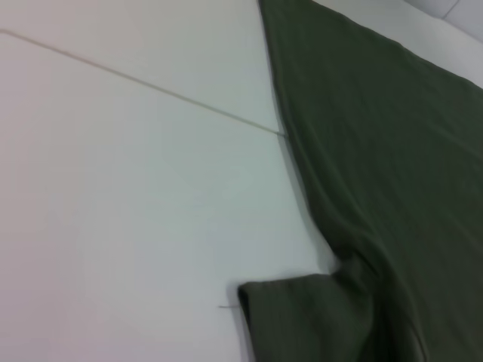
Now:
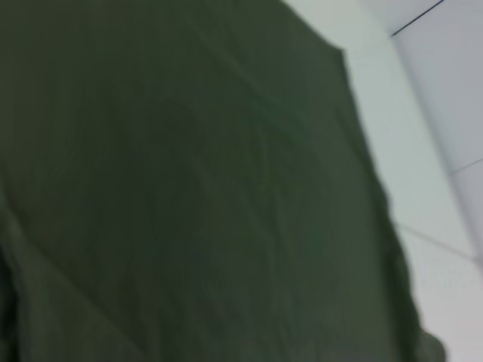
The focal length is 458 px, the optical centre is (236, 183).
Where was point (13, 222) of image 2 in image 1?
[362, 264]
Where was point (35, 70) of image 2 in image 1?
[333, 156]
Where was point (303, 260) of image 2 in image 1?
out of view
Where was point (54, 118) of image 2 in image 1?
[355, 189]
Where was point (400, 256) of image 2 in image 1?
out of view
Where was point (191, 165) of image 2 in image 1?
[451, 219]
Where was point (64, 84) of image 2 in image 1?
[351, 164]
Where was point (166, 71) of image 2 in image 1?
[406, 145]
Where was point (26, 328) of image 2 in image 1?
[400, 342]
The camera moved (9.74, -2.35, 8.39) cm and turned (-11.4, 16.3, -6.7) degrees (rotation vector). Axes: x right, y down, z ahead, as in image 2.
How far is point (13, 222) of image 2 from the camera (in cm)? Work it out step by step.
Same point in image 1: (362, 264)
Lens distortion: small
Without the rotation = (362, 264) rotated by (11.4, -16.3, 6.7) degrees = (223, 176)
Parallax in x = 223 - 13 = 210 px
Pixels from centre = 223 - 236 = -13 px
Depth = (focal length * move right - pixels from centre * move ahead) / parallax = (458 * 9.74 - (-13) * 8.39) / 210 = (4460.92 - (-109.07)) / 210 = 4569.99 / 210 = 21.8 cm
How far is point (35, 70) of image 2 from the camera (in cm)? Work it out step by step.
Same point in image 1: (333, 156)
Lens distortion: small
Without the rotation = (333, 156) rotated by (11.4, -16.3, 6.7) degrees = (210, 67)
Parallax in x = 210 - 35 = 175 px
Pixels from centre = 210 - 236 = -26 px
Depth = (focal length * move right - pixels from centre * move ahead) / parallax = (458 * 9.74 - (-26) * 8.39) / 175 = (4460.92 - (-218.14)) / 175 = 4679.06 / 175 = 26.7 cm
